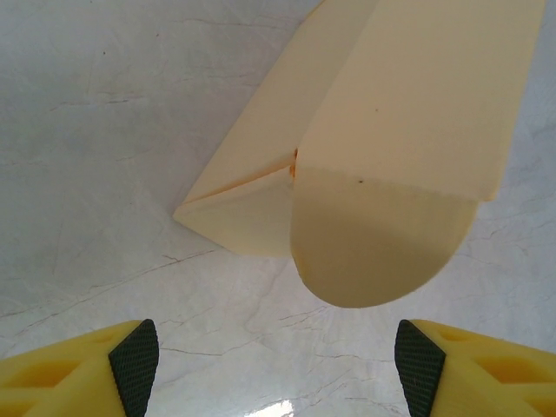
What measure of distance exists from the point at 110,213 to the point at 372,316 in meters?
0.16

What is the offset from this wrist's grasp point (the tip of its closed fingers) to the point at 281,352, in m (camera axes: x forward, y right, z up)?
(0.090, 0.004, -0.041)

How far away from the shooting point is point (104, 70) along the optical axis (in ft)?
0.52

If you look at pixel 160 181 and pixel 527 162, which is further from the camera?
pixel 527 162

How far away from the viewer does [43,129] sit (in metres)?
0.14

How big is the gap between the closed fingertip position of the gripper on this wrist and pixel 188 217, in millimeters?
77

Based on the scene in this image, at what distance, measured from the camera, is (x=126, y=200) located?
0.511 ft

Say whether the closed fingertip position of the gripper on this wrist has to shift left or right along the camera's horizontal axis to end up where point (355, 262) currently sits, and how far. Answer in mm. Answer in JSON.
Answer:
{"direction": "right", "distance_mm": 17}

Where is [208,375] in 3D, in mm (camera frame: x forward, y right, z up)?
(163, -31, -80)

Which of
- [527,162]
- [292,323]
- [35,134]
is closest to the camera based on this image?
[35,134]

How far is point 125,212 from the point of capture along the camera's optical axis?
0.15 meters

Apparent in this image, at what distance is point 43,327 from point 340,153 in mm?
137

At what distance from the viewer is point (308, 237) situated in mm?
77

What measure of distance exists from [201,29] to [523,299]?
1.101 ft

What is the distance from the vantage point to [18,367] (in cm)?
6.5

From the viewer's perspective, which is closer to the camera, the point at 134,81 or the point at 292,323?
the point at 134,81

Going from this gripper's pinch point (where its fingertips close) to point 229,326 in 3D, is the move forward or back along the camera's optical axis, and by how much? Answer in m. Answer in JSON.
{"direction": "forward", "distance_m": 0.078}

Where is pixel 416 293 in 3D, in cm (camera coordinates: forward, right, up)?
(23.7, 10.0, -5.8)

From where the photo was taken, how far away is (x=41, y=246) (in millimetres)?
138

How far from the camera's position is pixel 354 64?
8.6 cm

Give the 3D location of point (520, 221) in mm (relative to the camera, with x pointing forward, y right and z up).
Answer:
(312, 229, -11)

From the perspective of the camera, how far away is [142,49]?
0.550 ft

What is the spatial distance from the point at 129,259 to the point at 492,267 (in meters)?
0.28

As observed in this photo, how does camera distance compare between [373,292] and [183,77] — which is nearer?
[373,292]

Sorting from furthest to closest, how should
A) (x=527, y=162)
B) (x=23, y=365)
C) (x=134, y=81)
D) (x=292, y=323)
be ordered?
1. (x=527, y=162)
2. (x=292, y=323)
3. (x=134, y=81)
4. (x=23, y=365)

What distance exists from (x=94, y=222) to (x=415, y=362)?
0.442 feet

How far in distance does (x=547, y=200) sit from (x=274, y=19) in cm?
32.5
